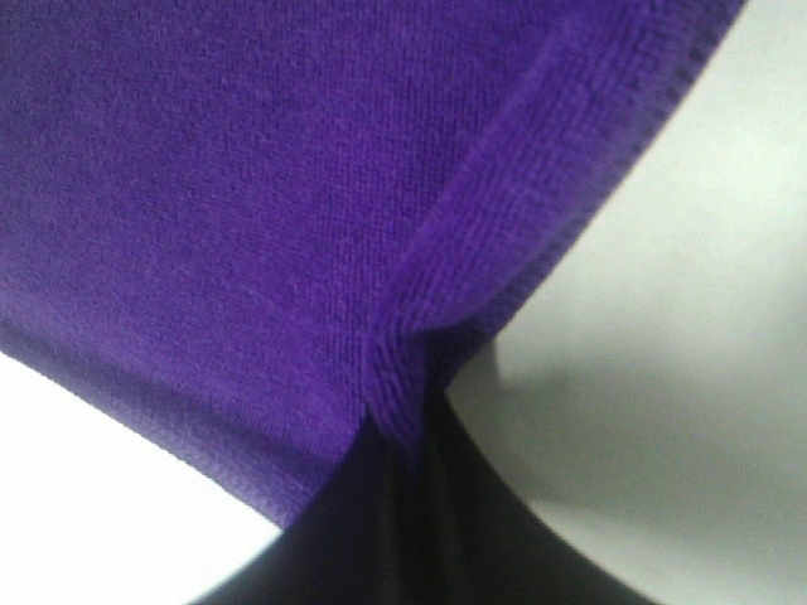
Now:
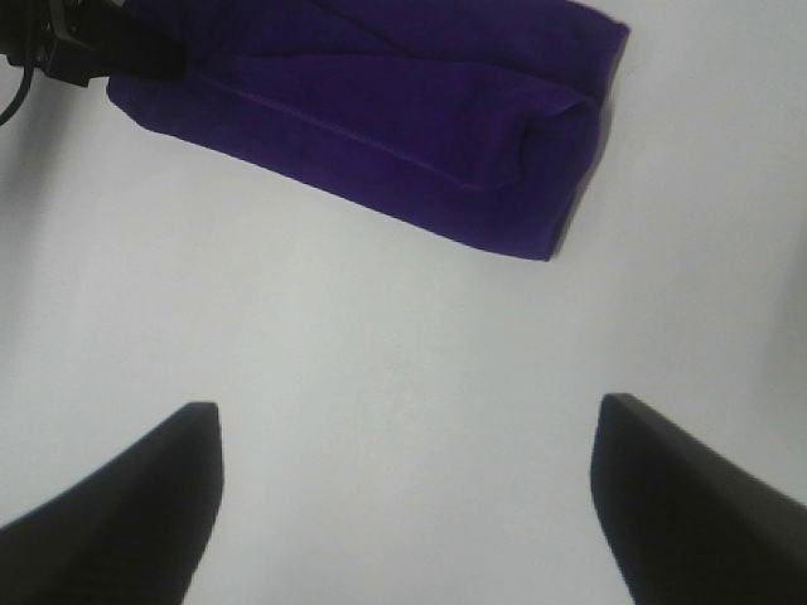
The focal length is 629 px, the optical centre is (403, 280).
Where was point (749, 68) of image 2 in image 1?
out of view
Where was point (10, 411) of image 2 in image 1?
out of view
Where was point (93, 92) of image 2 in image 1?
out of view
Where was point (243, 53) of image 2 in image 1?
out of view
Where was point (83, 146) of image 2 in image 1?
out of view
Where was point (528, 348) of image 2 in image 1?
out of view
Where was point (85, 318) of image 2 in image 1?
out of view
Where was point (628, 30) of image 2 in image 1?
out of view
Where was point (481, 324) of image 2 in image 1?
out of view
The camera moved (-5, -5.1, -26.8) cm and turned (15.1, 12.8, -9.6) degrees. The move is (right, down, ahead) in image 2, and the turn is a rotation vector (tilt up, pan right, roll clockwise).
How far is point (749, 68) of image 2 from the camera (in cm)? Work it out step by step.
Same point in image 1: out of view, so can't triangulate
Depth by eye ≈ 33.1 cm
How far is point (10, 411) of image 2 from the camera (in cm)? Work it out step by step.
Same point in image 1: out of view, so can't triangulate
Depth by eye ≈ 45.7 cm
